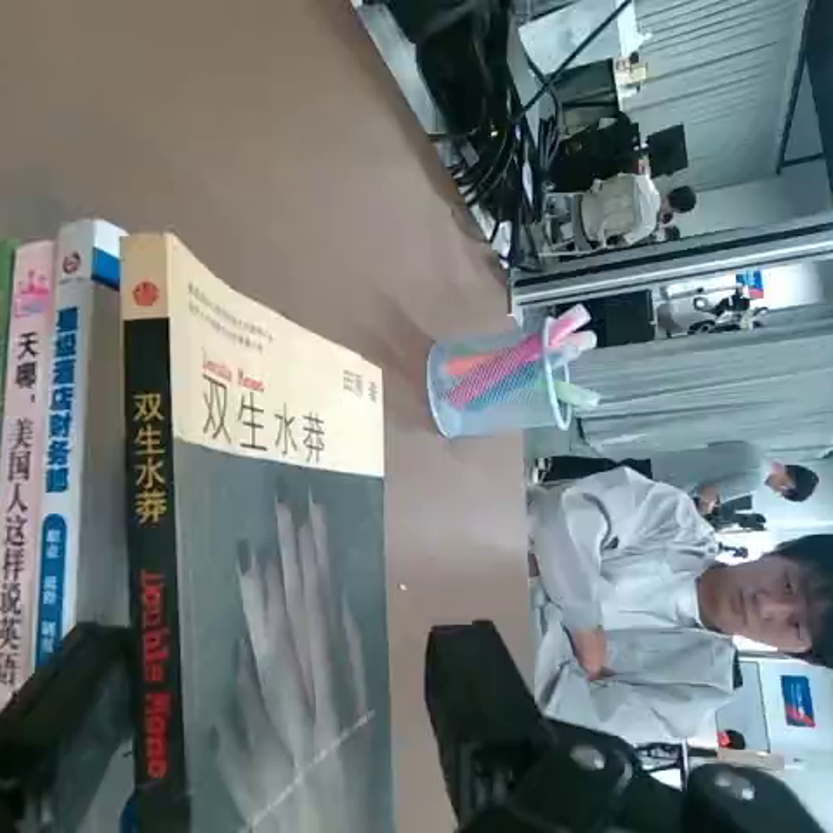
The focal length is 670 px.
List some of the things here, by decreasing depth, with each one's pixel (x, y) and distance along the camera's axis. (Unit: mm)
black computer monitor: [667, 150], 5643 mm
white office chair: [563, 228], 5314 mm
clear plastic pen cup: [505, 382], 513 mm
white and blue book: [84, 571], 165 mm

